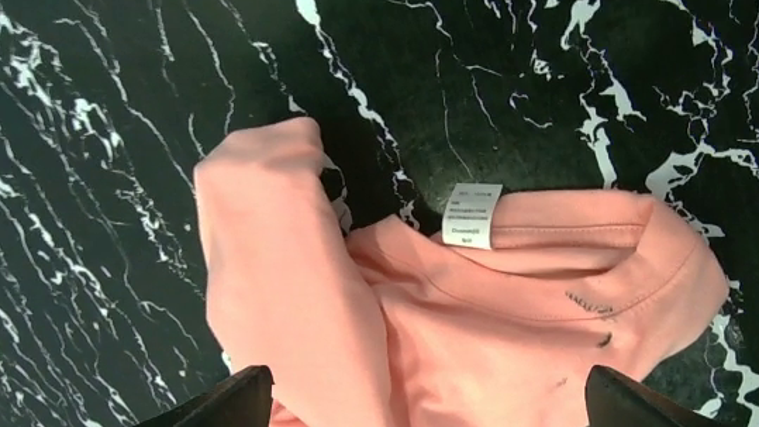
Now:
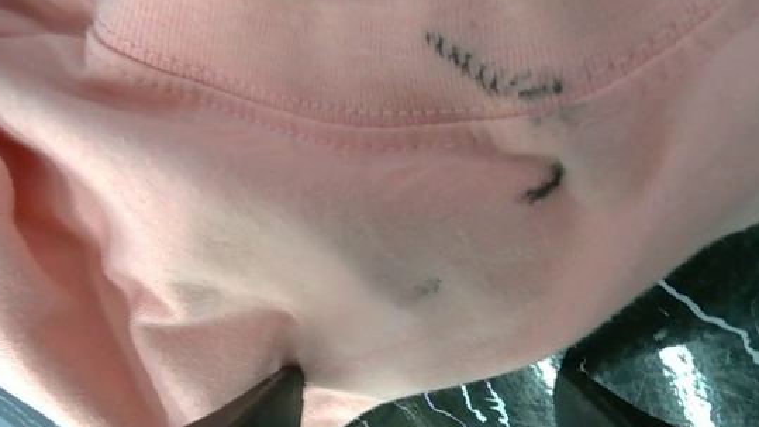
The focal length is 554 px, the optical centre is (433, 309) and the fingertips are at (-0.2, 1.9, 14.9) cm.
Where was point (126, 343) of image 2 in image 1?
[412, 418]
